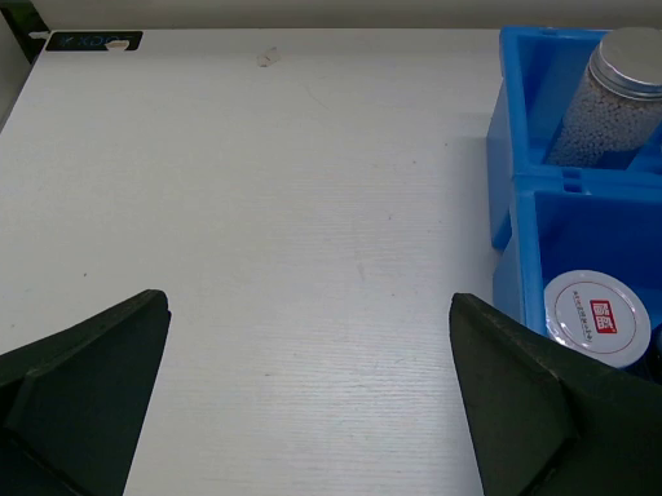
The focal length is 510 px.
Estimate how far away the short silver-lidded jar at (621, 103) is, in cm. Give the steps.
Actual size ≈ 5.6 cm
Edge pixels: (579, 85), (660, 120)
Size in the image = sqrt((660 - 579)^2 + (120 - 85)^2) = 88 px
Distance from the camera = focal length * actual size / size in the image = 510 * 5.6 / 88 = 32.5 cm
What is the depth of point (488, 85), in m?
0.523
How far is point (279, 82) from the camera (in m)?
0.537
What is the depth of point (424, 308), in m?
0.401
